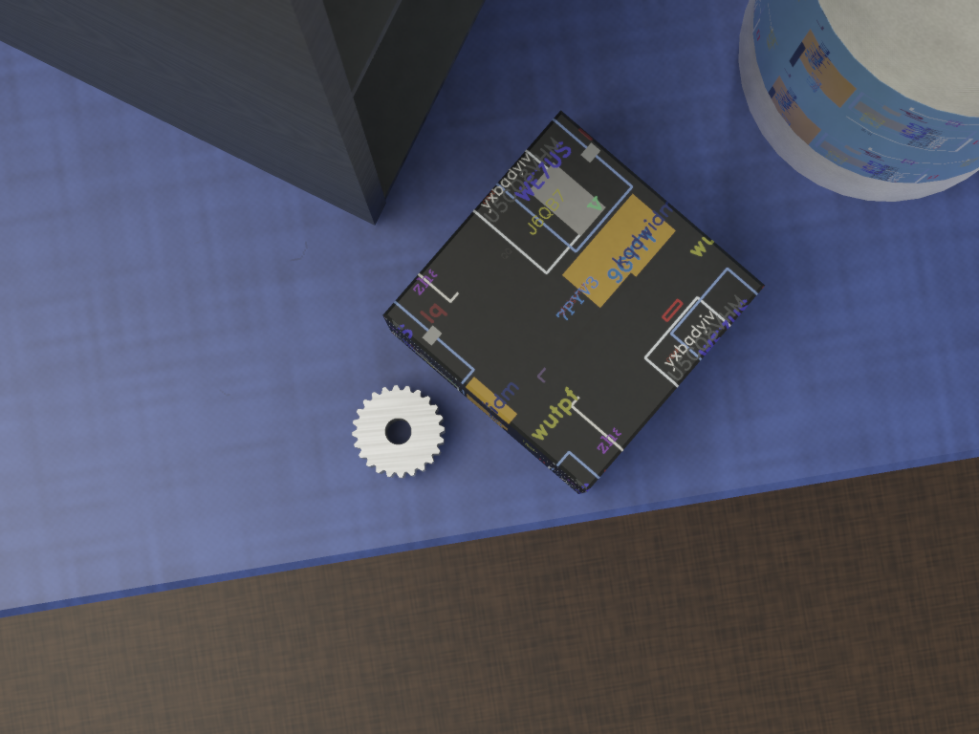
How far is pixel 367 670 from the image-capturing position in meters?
1.50

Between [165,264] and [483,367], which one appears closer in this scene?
[483,367]

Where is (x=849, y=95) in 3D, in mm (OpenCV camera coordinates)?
(77, -58, 599)

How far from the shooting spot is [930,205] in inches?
28.24

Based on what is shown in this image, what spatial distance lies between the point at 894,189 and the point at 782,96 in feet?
0.16

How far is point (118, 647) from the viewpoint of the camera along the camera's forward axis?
1.50 m

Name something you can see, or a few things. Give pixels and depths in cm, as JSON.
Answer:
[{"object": "box", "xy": [572, 303], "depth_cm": 65.2}]

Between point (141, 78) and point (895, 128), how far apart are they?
170mm

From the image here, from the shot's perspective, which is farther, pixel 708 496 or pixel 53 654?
pixel 53 654

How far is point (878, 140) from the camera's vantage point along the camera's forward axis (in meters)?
0.63

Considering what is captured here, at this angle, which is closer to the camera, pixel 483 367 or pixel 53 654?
pixel 483 367

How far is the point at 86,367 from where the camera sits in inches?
28.14

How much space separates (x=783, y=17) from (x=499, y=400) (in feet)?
0.36

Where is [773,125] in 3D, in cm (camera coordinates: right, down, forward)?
(7.1, -6.0, 69.6)

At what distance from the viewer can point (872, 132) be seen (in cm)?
61.8

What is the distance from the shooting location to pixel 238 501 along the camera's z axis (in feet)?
2.34

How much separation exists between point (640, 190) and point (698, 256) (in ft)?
0.07

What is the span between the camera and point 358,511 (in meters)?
0.71
